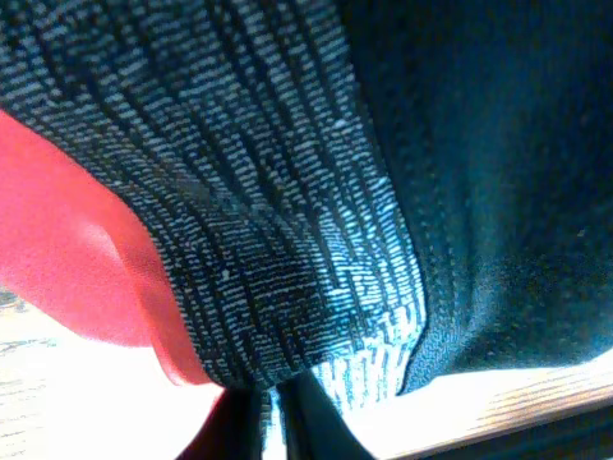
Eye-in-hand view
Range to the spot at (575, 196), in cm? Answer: 9.7
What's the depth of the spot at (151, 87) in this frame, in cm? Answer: 6.0
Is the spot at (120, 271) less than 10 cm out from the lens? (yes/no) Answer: Yes.
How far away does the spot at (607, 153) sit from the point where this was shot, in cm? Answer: 9.1
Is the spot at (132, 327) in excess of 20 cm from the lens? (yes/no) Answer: No.
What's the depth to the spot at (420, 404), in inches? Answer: 5.9
